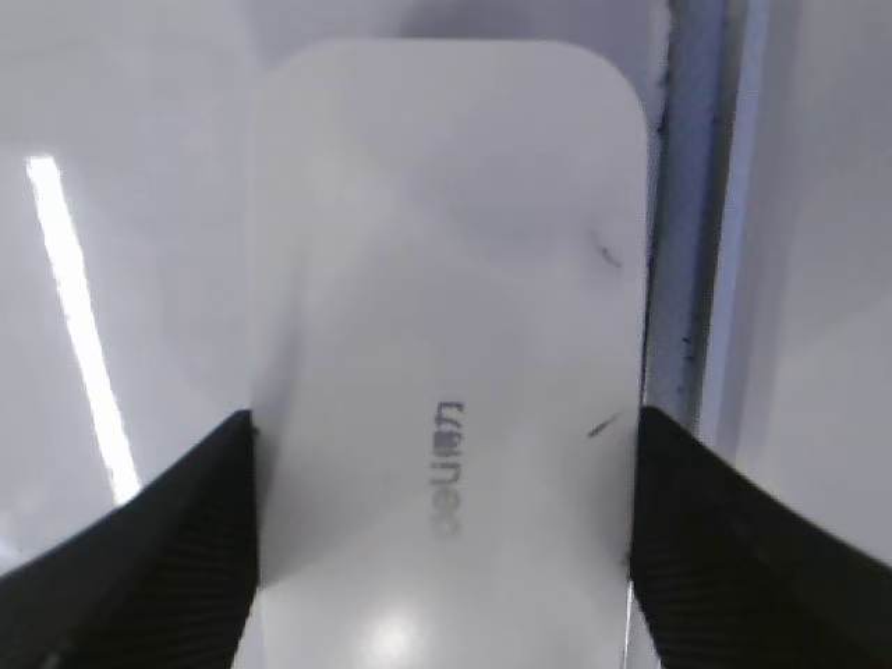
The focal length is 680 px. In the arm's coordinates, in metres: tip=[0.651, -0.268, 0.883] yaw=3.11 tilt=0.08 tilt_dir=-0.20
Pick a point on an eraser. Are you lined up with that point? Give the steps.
Eraser: at (446, 307)
Where the gripper would land: (442, 452)
Offset right in the picture: about 0.000 m
Offset up in the picture: about 0.031 m
Picture right, in the arm's axes = (cos(yaw), sin(yaw)) = (cos(3.11), sin(3.11)) = (-1.000, 0.032)
Picture up, in the arm's axes = (-sin(yaw), cos(yaw)) = (-0.032, -1.000)
Move = offset right * picture right + offset up * picture up = 0.000 * (-1.000, 0.032) + 0.031 * (-0.032, -1.000) = (-0.001, -0.031) m
Target = tip + move = (0.651, -0.268) + (-0.001, -0.031) = (0.650, -0.299) m
Length of the move = sqrt((-0.001)^2 + (-0.031)^2) = 0.031 m
Lined up (within 0.02 m)? 0.031 >= 0.02, so no
